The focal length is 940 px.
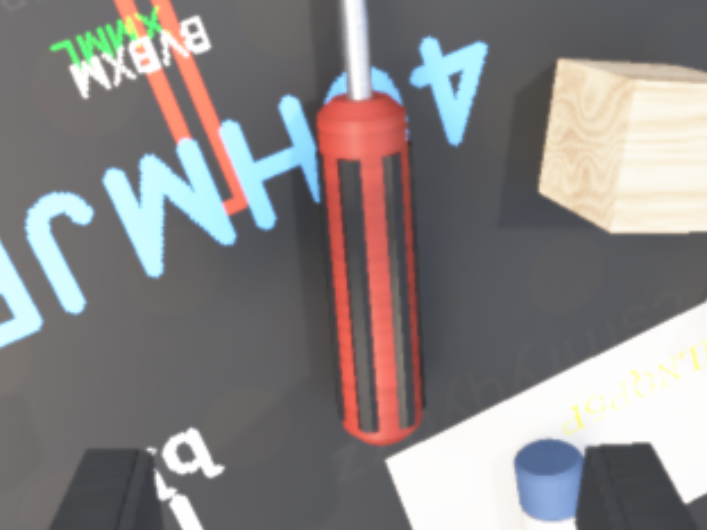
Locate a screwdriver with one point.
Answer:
(368, 225)

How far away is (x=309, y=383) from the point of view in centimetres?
20.6

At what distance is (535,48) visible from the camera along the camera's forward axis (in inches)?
7.68

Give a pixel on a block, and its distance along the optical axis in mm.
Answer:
(649,146), 177 mm

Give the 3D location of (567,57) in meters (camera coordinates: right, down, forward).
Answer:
(0.046, -0.044, 0.198)

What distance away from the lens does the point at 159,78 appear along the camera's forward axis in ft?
0.57

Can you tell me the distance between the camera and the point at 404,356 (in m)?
0.19

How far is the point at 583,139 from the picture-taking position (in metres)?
0.19

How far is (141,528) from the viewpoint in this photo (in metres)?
0.13

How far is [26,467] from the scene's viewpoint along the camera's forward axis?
0.635ft

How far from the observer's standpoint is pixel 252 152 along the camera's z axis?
0.18 m

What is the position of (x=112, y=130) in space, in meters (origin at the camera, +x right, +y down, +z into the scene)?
(-0.045, -0.025, 0.175)

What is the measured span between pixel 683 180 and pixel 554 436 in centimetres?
7.8
